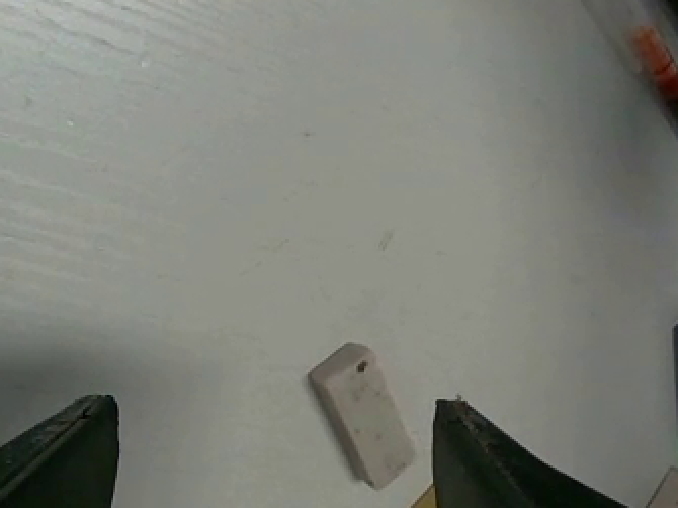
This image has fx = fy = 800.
Q1. What depth would a depth sensor at the camera report for pixel 513,171?
A1. Estimated at 29.6 cm.

Q2. camera to pixel 286,9 longer than camera to pixel 567,438? Answer yes or no.
A2. no

Q3. pixel 205,278 further from lens than pixel 670,59
Answer yes or no.
A3. no

Q4. Give the depth of pixel 339,260 relative to the camera.
A4. 26.0 cm.

Q5. In the actual world, pixel 339,260 is how far from pixel 513,171?
A5. Around 7.9 cm.

Q6. What's the range from the camera to pixel 243,144?
A6. Somewhere near 23.0 cm.

Q7. Using depth, how far is pixel 670,59 from pixel 243,144?
A7. Best guess: 18.4 cm.

